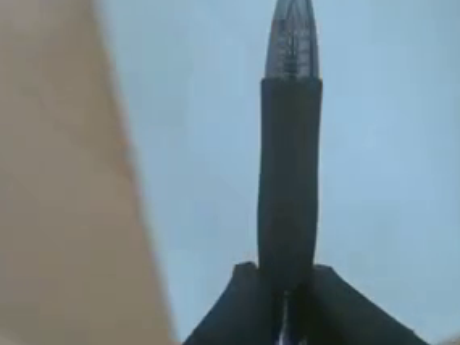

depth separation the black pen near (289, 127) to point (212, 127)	16 cm
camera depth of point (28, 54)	22 cm
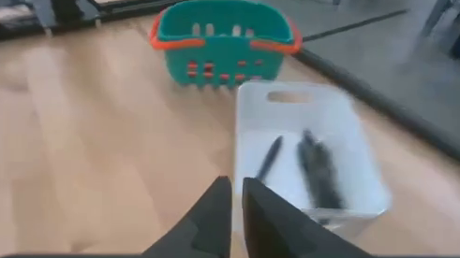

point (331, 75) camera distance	58 cm
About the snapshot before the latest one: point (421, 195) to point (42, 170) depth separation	6 cm
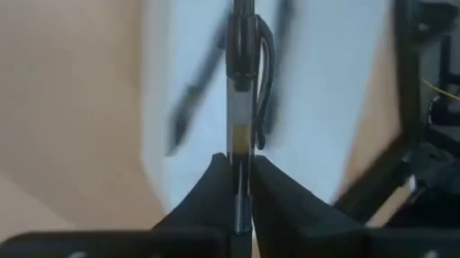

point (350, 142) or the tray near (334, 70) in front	the tray near (334, 70)
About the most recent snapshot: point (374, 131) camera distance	40 cm
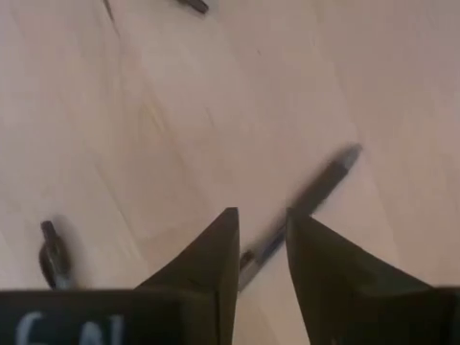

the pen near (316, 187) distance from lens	18 cm
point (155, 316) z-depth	4 cm
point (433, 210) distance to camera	19 cm
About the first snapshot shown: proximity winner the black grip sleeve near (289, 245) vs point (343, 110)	the black grip sleeve near (289, 245)
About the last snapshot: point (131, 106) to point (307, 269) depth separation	8 cm
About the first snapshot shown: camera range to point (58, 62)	22 cm
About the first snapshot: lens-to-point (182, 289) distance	27 cm
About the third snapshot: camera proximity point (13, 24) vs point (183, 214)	point (183, 214)
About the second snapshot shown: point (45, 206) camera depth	34 cm
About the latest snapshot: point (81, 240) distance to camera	18 cm
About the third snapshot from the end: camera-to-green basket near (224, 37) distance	45 cm
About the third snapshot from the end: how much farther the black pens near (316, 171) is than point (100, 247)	9 cm
